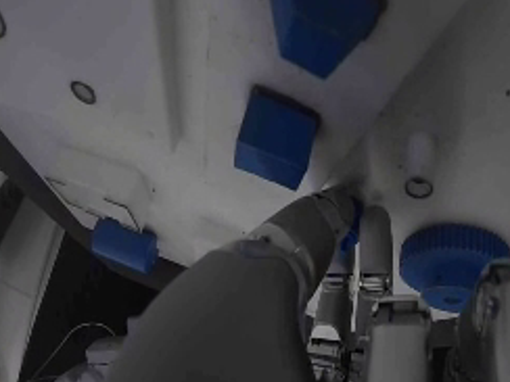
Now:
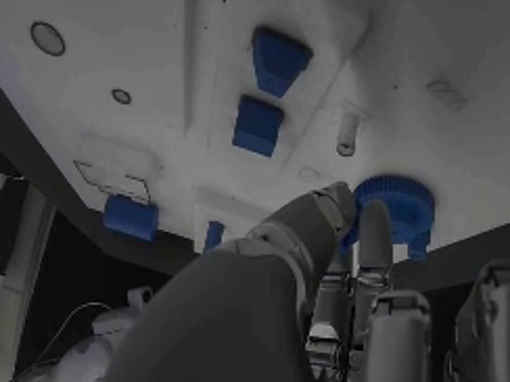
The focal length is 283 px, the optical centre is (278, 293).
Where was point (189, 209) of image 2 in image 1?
[190, 241]
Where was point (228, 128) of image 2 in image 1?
[231, 139]
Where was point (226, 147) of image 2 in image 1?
[230, 169]
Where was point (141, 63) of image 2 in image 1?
[97, 37]
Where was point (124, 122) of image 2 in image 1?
[94, 128]
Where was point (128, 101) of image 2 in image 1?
[92, 99]
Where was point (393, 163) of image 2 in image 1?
[477, 211]
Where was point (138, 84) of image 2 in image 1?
[102, 74]
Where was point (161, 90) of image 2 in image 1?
[132, 80]
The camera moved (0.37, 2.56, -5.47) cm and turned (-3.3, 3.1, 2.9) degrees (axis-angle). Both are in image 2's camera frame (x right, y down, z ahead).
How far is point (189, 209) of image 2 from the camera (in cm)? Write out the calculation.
Same point in image 1: (190, 241)
Lens distortion: too large to triangulate
Depth by eye ≈ 28.5 cm
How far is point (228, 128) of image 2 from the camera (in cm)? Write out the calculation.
Same point in image 1: (231, 139)
Lens distortion: too large to triangulate
Depth by eye ≈ 14.8 cm
